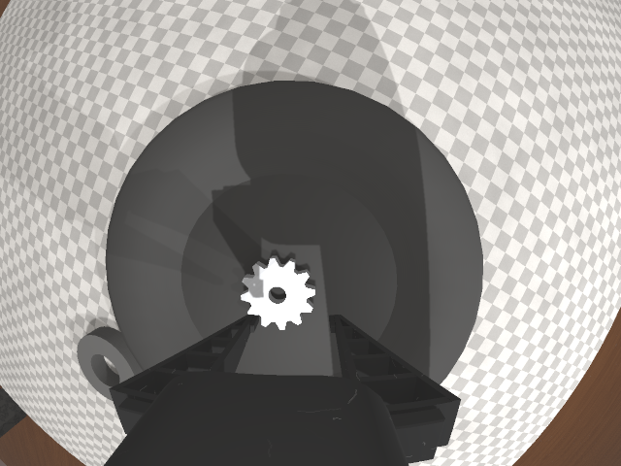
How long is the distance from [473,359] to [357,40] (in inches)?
9.74

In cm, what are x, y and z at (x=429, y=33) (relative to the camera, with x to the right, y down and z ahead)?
(8.4, -14.1, 16.3)

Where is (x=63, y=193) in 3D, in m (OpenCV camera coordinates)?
(-0.208, -0.033, 0.186)

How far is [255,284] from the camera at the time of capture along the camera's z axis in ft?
0.57

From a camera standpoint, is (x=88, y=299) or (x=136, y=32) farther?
(x=88, y=299)

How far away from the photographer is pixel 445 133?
0.17m

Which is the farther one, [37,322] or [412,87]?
[37,322]

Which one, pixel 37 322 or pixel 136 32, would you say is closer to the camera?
pixel 136 32

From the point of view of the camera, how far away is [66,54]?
17.1 centimetres

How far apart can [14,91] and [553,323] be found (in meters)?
0.58

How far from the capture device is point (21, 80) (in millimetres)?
174

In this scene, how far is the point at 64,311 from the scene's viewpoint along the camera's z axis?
0.652 feet

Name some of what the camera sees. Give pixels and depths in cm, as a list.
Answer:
- gear (272, 304): 17.6 cm
- plate (307, 208): 17.7 cm

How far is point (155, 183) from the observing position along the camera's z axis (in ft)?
0.54

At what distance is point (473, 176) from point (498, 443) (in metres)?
0.27

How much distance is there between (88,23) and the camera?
16.7 centimetres

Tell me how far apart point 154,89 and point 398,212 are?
188mm

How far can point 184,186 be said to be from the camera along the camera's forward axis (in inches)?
6.76
